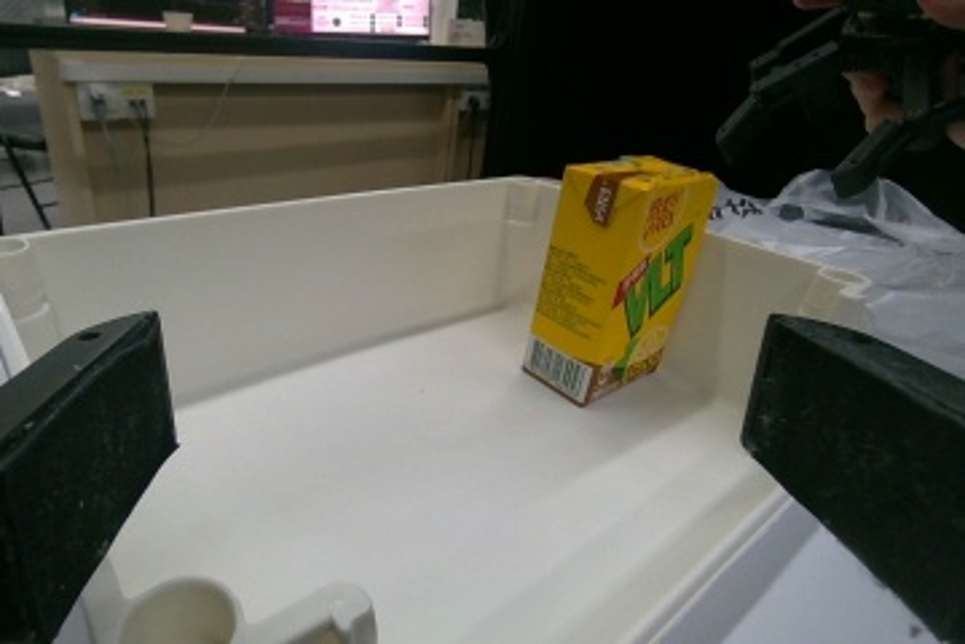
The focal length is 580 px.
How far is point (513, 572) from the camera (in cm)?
19.7
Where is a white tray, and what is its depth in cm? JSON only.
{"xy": [381, 465], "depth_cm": 24.1}
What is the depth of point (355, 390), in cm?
28.6
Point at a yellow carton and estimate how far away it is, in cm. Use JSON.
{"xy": [636, 199], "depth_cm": 23.8}
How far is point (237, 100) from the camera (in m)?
1.534
